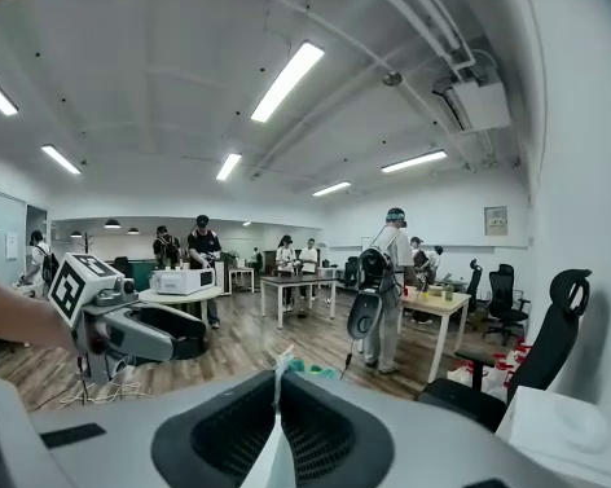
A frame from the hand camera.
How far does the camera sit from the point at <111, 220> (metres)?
Estimated at 3.693 metres.
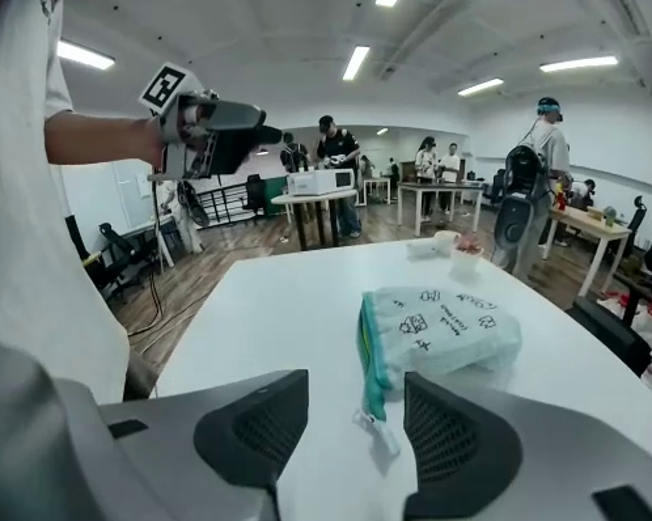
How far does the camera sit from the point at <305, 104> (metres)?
Estimated at 4.135 metres.
